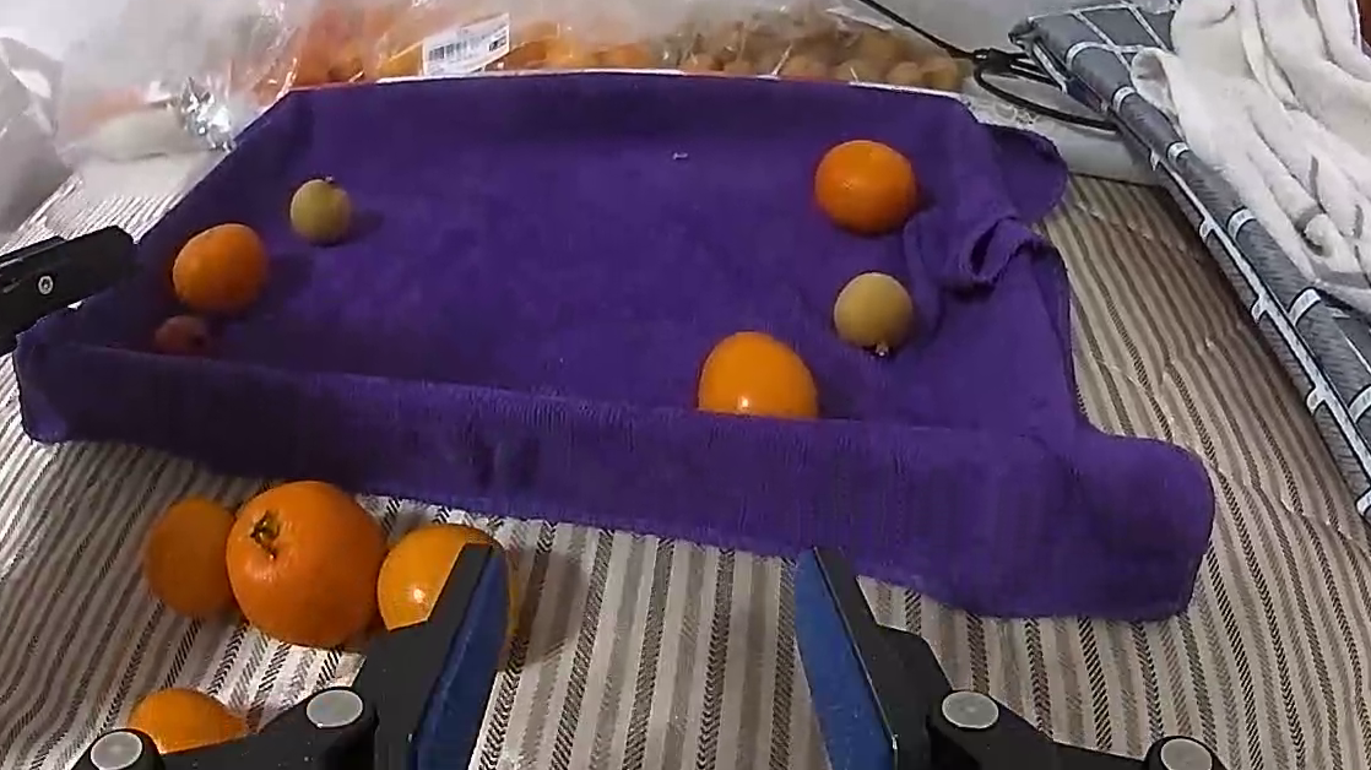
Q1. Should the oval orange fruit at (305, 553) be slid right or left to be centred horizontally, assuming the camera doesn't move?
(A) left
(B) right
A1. (B) right

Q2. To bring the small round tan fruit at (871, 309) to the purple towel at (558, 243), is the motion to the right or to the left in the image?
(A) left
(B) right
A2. (A) left

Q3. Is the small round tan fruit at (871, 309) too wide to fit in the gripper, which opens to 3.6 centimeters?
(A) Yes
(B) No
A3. (B) No

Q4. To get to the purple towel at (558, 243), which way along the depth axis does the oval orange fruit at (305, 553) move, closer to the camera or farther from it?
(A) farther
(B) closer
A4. (A) farther

